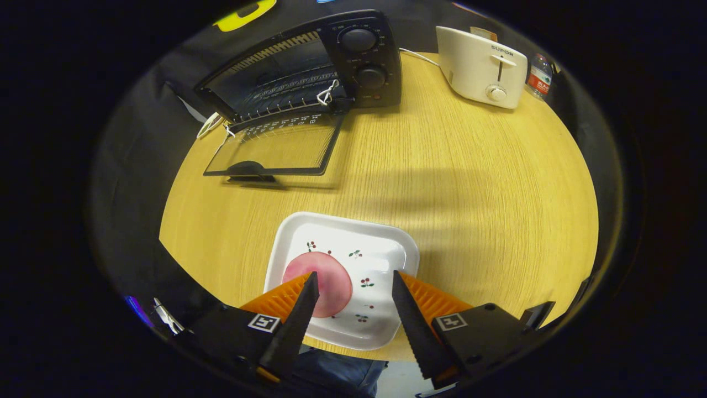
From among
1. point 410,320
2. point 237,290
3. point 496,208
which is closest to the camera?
point 410,320

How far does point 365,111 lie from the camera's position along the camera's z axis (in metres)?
0.206

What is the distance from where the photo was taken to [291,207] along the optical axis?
0.616 ft

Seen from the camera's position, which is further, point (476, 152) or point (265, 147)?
point (265, 147)

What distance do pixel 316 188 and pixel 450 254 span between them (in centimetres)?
15.4

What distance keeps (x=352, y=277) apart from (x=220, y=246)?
212 millimetres

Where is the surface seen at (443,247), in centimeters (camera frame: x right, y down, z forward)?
(7.6, 4.7, 14.1)

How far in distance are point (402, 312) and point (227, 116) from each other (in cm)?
38.1

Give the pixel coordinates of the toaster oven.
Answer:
(309, 66)

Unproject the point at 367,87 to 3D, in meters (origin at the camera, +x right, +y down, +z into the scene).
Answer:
(0.009, -0.146, 0.157)

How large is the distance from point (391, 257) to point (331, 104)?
19.9 centimetres

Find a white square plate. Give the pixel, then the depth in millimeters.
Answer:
(386, 243), 154 millimeters

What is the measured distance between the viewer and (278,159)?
0.694 feet

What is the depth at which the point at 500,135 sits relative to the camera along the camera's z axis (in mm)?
153

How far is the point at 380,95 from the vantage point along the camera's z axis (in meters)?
0.175

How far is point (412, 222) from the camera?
6.07 inches

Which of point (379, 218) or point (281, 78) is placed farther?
point (281, 78)

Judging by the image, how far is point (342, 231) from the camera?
16.6 cm

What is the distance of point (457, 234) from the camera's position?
0.141 metres
